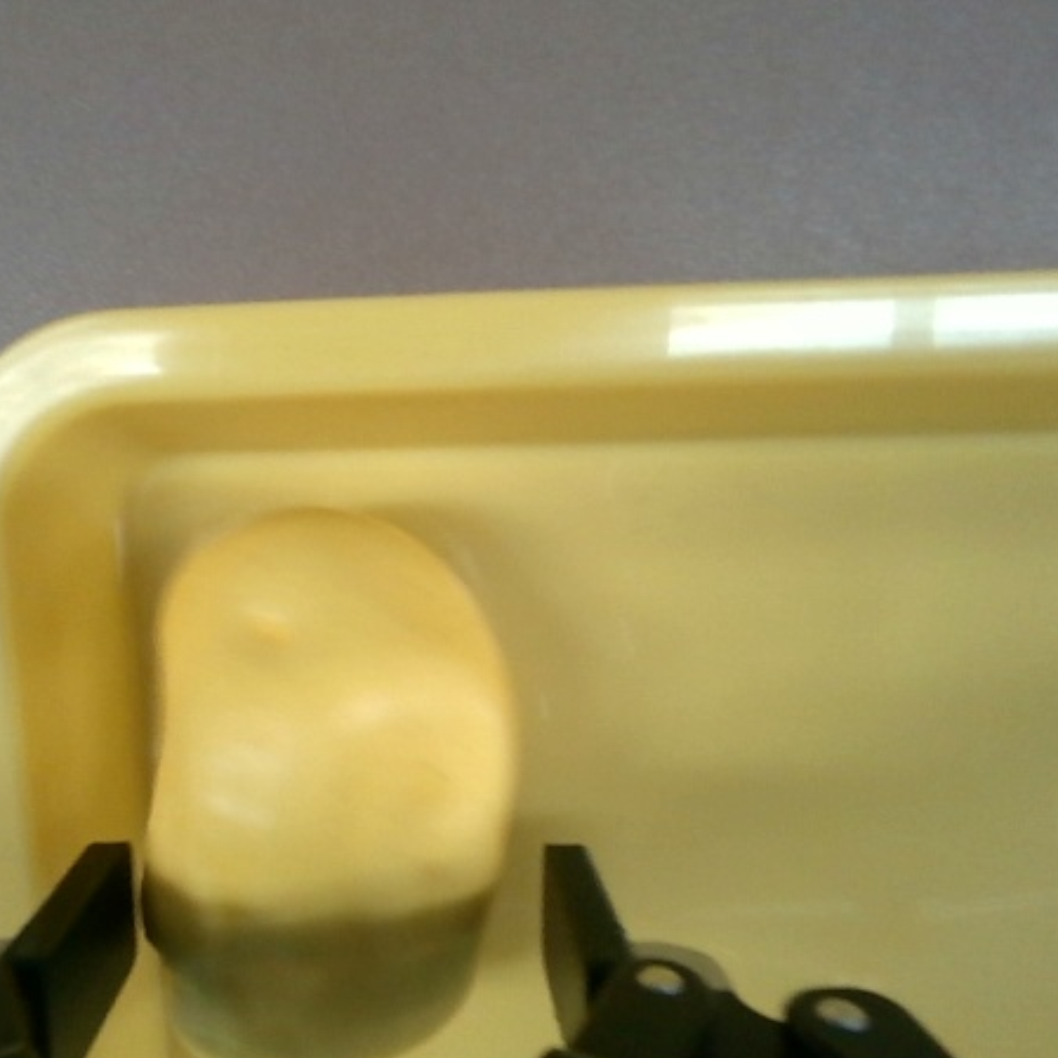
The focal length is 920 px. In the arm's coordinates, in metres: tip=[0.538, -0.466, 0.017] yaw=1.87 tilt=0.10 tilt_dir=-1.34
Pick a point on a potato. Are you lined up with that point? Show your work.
Potato: at (333, 788)
Going straight down, the gripper lands at: (338, 920)
Offset right in the picture ≈ 0.004 m
Offset up in the picture ≈ 0.032 m
Picture right, in the arm's axes = (cos(yaw), sin(yaw)) = (cos(1.87), sin(1.87)) = (-0.295, 0.956)
Picture up, in the arm's axes = (-sin(yaw), cos(yaw)) = (-0.956, -0.295)
Move = offset right × picture right + offset up × picture up = 0.004 × (-0.295, 0.956) + 0.032 × (-0.956, -0.295) = (-0.032, -0.006) m
New position = tip + move = (0.538, -0.466) + (-0.032, -0.006) = (0.506, -0.472) m
Length of the move = √((-0.032)² + (-0.006)²) = 0.033 m
Lined up (within 0.02 m)? 0.033 ≥ 0.02, so no
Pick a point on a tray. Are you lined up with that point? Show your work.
Tray: at (795, 543)
Going straight down, the gripper lands at: (338, 920)
Offset right in the picture ≈ 0.087 m
Offset up in the picture ≈ 0.066 m
Picture right, in the arm's axes = (cos(yaw), sin(yaw)) = (cos(1.87), sin(1.87)) = (-0.295, 0.956)
Picture up, in the arm's axes = (-sin(yaw), cos(yaw)) = (-0.956, -0.295)
Move = offset right × picture right + offset up × picture up = 0.087 × (-0.295, 0.956) + 0.066 × (-0.956, -0.295) = (-0.089, 0.064) m
New position = tip + move = (0.538, -0.466) + (-0.089, 0.064) = (0.449, -0.402) m
Length of the move = √((-0.089)² + 0.064²) = 0.110 m
Lined up (within 0.02 m)? 0.110 ≥ 0.02, so no
